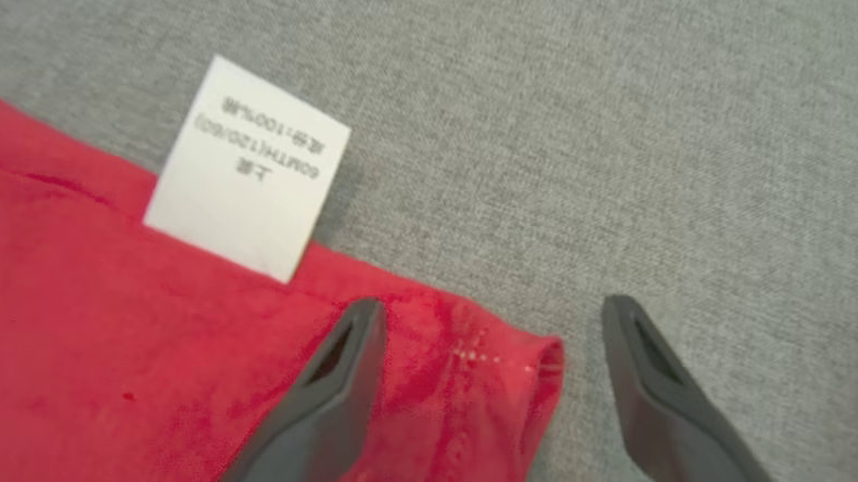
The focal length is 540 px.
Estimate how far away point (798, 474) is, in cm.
11.3
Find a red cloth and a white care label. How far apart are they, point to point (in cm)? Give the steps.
Red cloth: pixel (35, 365), depth ≈ 9.5 cm
White care label: pixel (259, 145), depth ≈ 9.5 cm
Difference across the image ≈ 5.7 cm
Depth difference = 9.5 - 9.5 = 0.0 cm
Straight-line distance = √(difference across the image² + depth difference²) = √(5.7² + 0.0²) = 5.7 cm
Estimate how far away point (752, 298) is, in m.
0.124
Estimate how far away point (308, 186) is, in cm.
10.0
